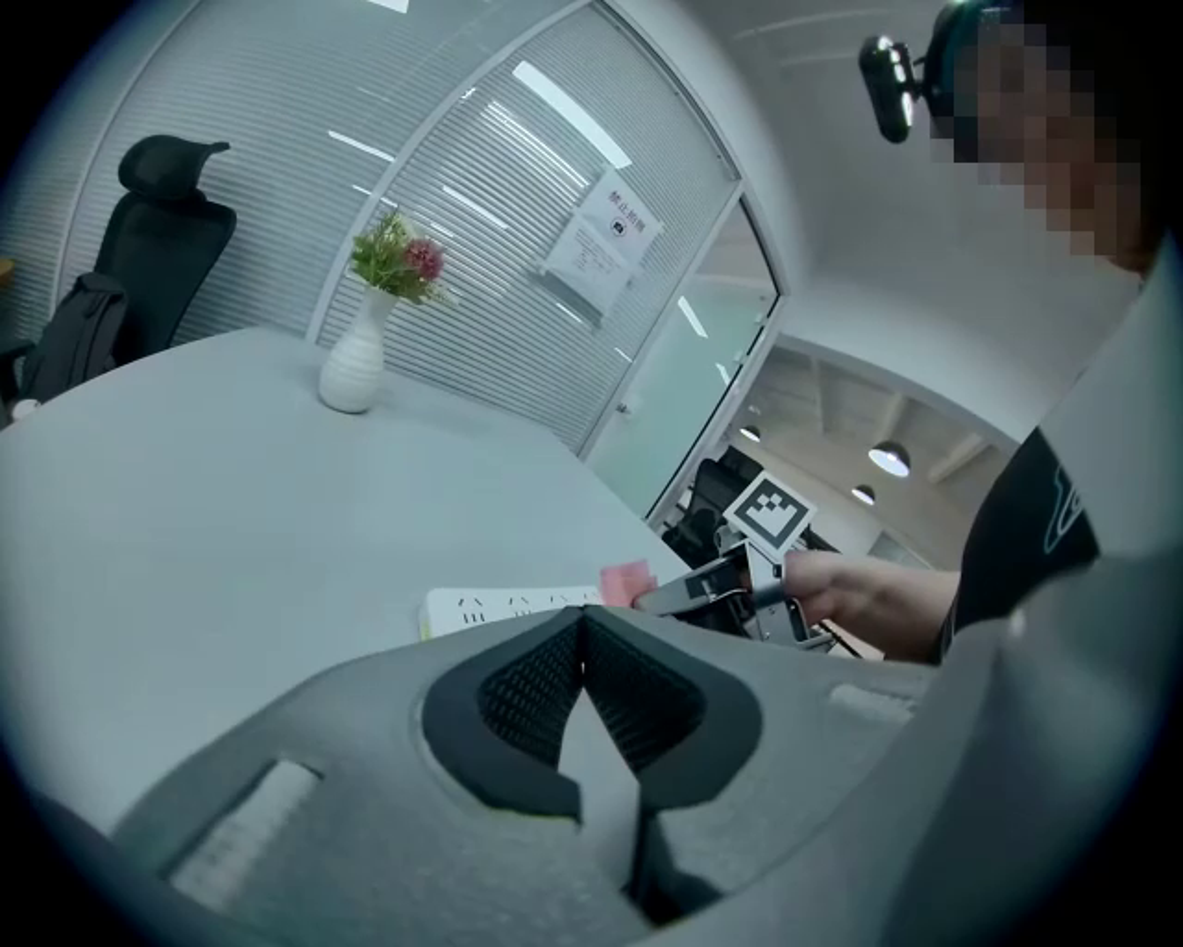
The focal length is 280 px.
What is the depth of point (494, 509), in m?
0.389
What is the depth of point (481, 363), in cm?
89.1
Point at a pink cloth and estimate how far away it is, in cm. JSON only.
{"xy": [631, 579], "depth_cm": 28.4}
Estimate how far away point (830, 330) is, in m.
1.575
